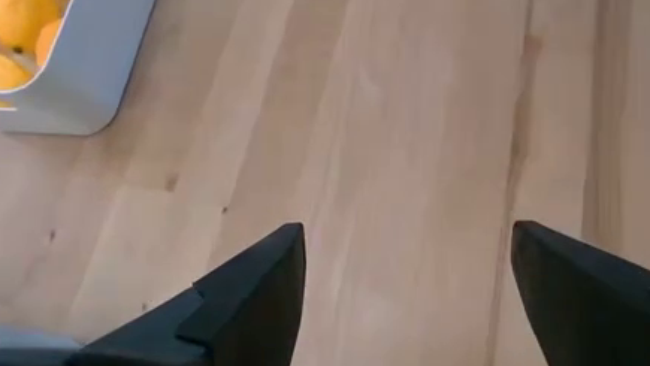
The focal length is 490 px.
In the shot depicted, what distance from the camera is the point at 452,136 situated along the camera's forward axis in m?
0.328

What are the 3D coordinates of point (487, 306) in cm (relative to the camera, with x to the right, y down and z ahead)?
(9.8, 7.4, 28.6)

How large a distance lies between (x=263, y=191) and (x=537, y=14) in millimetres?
240

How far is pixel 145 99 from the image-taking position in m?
0.404

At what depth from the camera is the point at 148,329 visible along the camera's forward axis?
0.064 metres

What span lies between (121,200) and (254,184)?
10.5 centimetres

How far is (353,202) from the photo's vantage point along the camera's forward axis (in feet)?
1.082

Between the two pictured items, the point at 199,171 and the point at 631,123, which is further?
the point at 199,171

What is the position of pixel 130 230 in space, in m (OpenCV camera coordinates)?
(-0.141, 0.034, 0.365)

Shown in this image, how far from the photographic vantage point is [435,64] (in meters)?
0.351

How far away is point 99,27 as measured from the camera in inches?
14.70

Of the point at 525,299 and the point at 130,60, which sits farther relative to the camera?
the point at 130,60

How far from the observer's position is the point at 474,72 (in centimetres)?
34.0

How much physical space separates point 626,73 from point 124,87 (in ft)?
1.267

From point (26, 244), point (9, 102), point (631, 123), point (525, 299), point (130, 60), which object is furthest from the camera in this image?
point (130, 60)

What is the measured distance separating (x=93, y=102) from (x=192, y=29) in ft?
0.337

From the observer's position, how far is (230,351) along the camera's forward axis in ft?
0.225

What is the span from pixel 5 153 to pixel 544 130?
426 millimetres

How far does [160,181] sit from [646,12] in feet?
1.233

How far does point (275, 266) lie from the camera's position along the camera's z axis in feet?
0.280

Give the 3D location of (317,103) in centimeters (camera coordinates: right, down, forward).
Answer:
(-0.5, -6.0, 36.3)

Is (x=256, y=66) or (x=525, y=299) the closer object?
(x=525, y=299)

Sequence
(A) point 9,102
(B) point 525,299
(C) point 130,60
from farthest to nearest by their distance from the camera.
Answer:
(C) point 130,60 → (A) point 9,102 → (B) point 525,299
